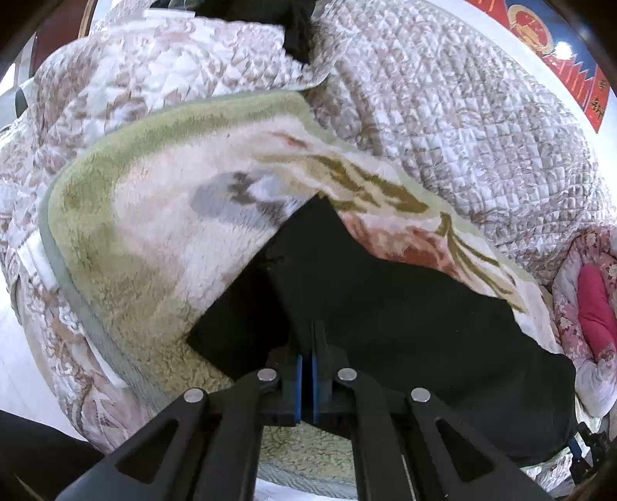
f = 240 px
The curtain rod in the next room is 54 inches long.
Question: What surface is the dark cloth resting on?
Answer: It is resting on a soft, fleecy blanket with a floral pattern.

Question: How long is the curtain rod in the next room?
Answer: The curtain rod is 54 inches long.

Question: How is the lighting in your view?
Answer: Bright and fairly even

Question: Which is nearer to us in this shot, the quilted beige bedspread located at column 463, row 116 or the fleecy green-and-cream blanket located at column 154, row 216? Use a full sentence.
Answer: Of the quilted beige bedspread located at column 463, row 116 and the fleecy green-and-cream blanket located at column 154, row 216, the lower depth value goes to the fleecy green-and-cream blanket.

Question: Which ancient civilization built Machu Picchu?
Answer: The Inca

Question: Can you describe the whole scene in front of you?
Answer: A black piece of cloth lies in front of my gripper on a fleecy green-and-cream blanket with a floral pattern. Shiny quilted fabric covers the area around and behind it. There is something pink at the right edge and a red decoration on the wall at the top right.

